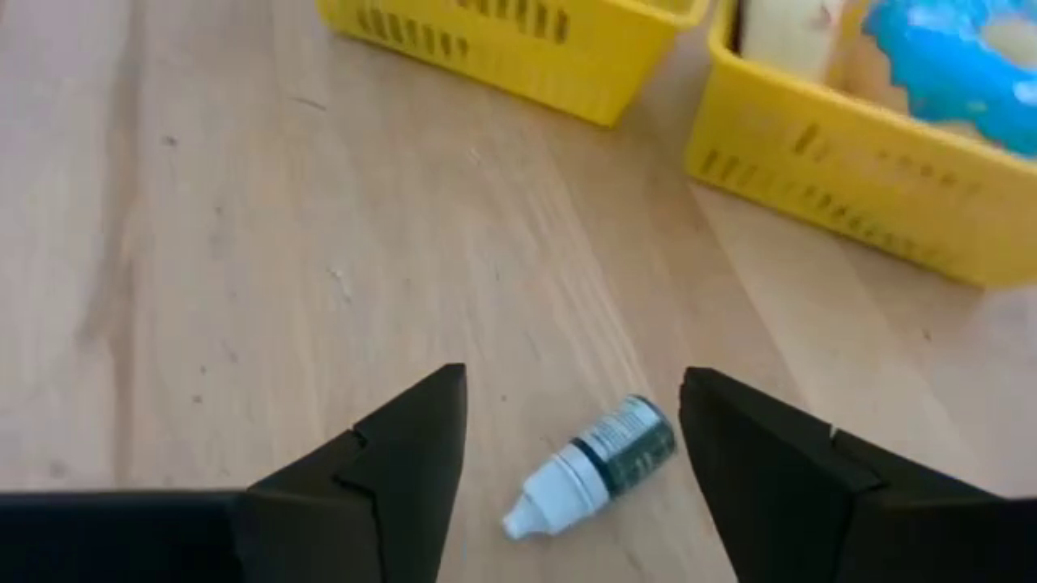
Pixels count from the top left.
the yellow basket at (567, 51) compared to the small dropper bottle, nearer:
the small dropper bottle
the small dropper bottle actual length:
4.9 centimeters
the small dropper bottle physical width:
1.6 centimeters
